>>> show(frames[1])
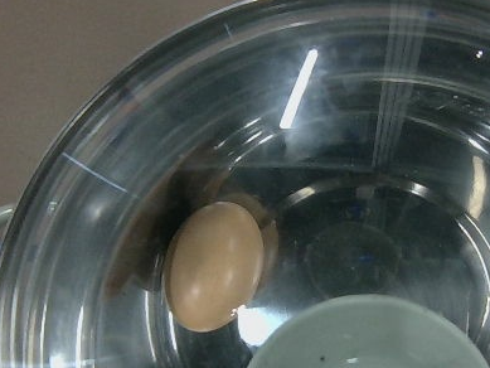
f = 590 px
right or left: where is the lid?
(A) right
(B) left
A

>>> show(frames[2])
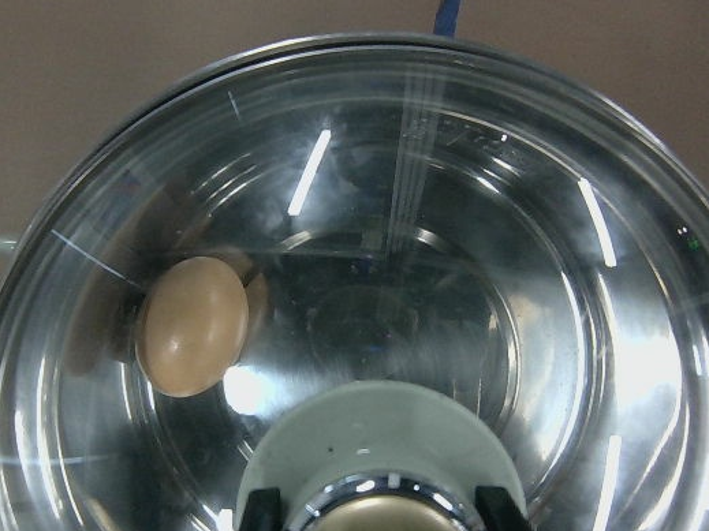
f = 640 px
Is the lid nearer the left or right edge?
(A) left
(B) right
B

